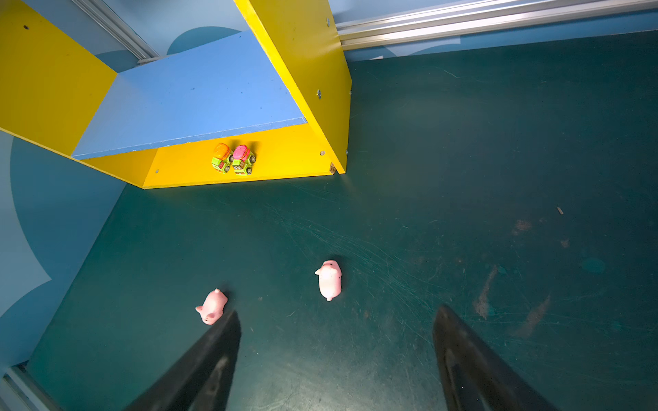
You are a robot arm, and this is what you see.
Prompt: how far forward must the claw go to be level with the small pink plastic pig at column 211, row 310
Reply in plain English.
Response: 17.7 cm or so.

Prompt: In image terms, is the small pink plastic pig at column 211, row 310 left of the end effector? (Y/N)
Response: Y

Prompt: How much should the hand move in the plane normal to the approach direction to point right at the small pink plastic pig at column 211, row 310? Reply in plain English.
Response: It's 17.9 cm left and 22.4 cm down.

